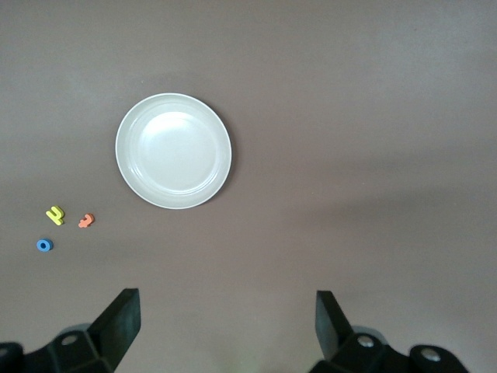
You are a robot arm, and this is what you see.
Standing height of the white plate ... 2.0 cm
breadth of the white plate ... 19.7 cm
